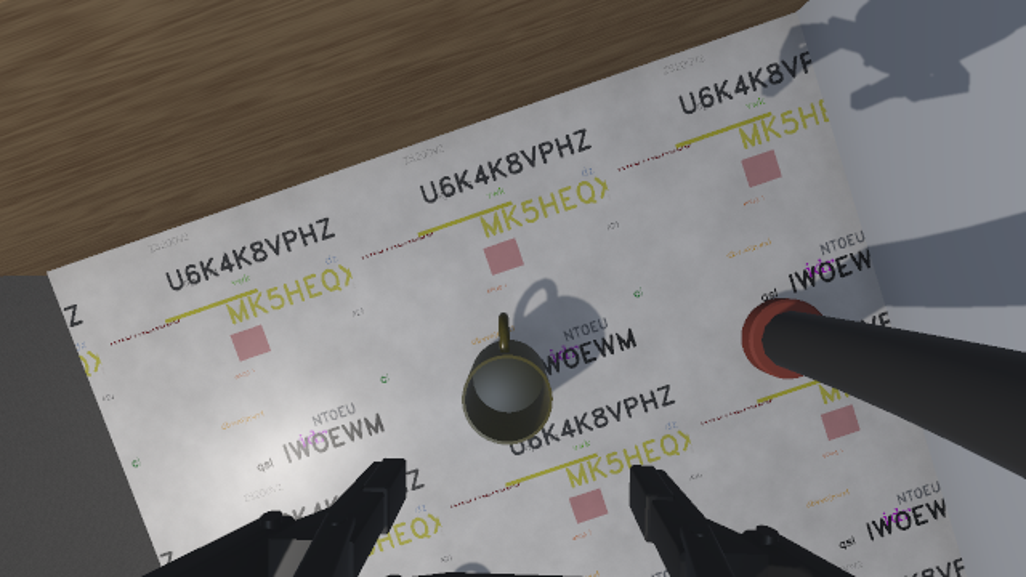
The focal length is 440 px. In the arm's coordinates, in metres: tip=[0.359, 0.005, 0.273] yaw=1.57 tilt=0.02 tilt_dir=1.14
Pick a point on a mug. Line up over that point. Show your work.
Mug: pixel (507, 390)
Going straight down, the gripper lands at: (514, 325)
Error right in the picture ~ -0.006 m
Error up in the picture ~ -0.075 m
Picture right, in the arm's axes = (cos(yaw), sin(yaw)) = (cos(1.57), sin(1.57)) = (0.001, 1.000)
Picture up, in the arm's axes = (-sin(yaw), cos(yaw)) = (-1.000, 0.001)
Move = error right * picture right + error up * picture up = -0.006 * (0.001, 1.000) + (-0.075) * (-1.000, 0.001) = (0.075, -0.006) m
Target = tip + move = (0.359, 0.005) + (0.075, -0.006) = (0.434, -0.001) m
Distance to move = sqrt(0.075**2 + (-0.006)**2) = 0.075 m
Lined up before the move (within 0.02 m)? 0.075 >= 0.02, so no
